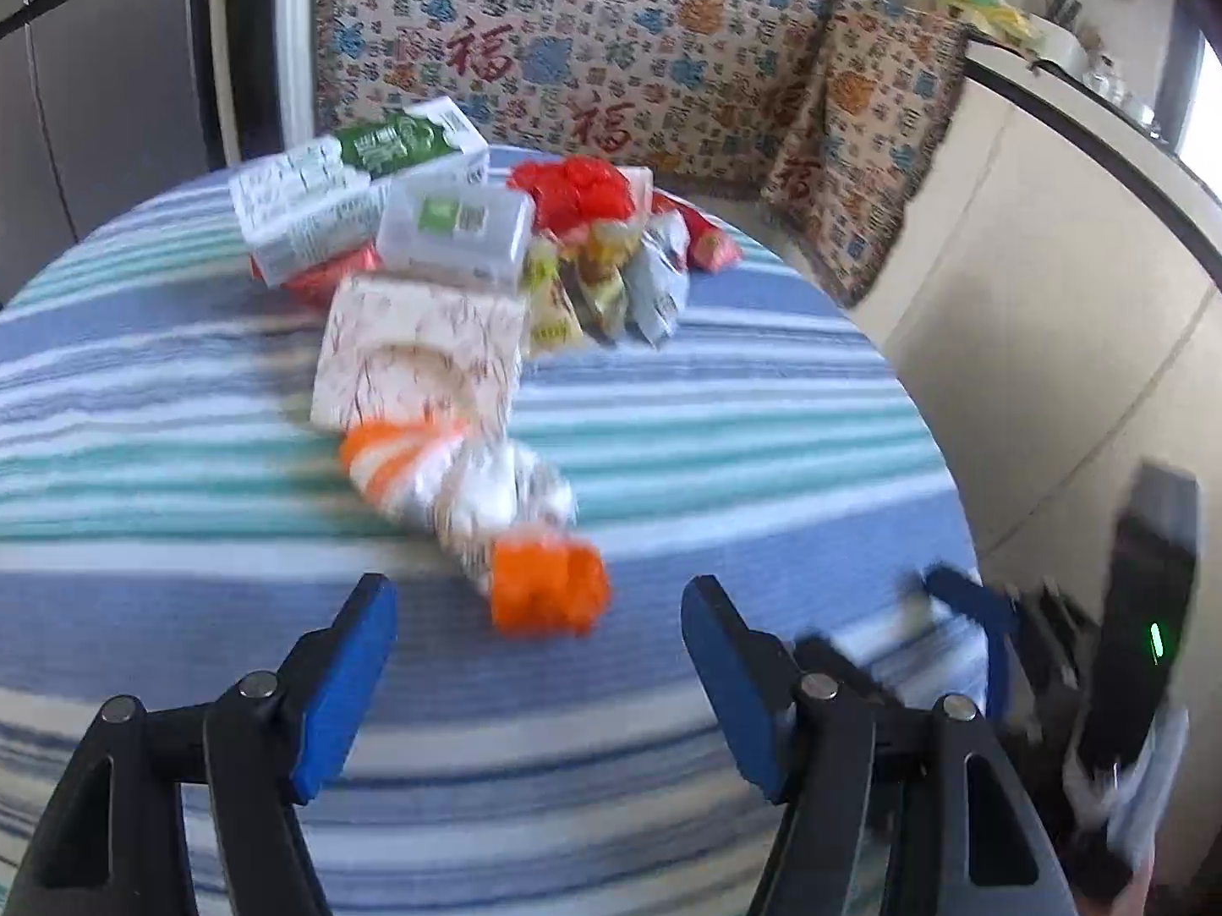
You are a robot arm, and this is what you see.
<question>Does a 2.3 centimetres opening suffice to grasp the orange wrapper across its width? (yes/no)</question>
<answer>No.</answer>
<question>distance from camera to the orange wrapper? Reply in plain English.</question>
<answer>Somewhere near 15 centimetres.</answer>
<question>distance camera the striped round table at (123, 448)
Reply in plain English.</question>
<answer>It's roughly 19 centimetres from the lens.</answer>
